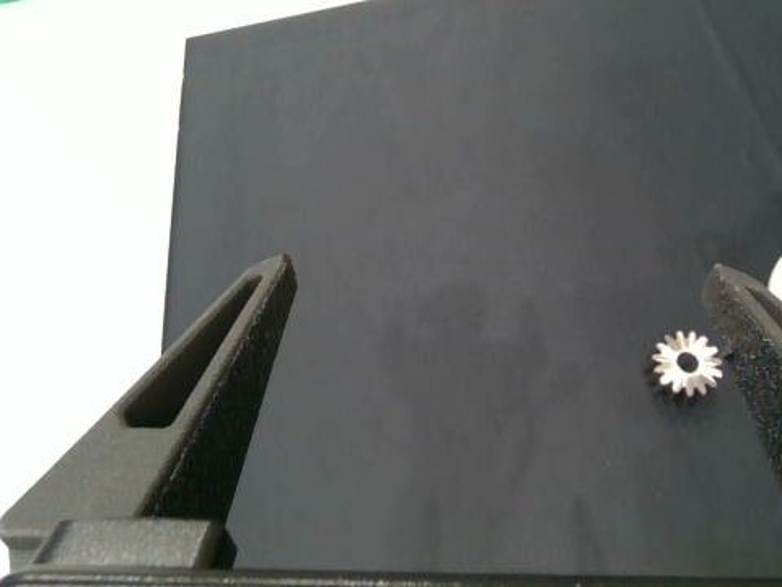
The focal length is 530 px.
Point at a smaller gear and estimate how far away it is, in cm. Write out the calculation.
Position in the image: (686, 359)
Edge pixels: (655, 364), (719, 364)
Apparent size = 719 - 655 = 64 px
Actual size ≈ 4.7 cm
Depth = focal length × actual size / apparent size = 530 × 4.7 / 64 = 38.9 cm
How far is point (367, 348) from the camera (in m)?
0.46
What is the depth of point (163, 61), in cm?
62.6
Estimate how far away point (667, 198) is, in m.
0.49
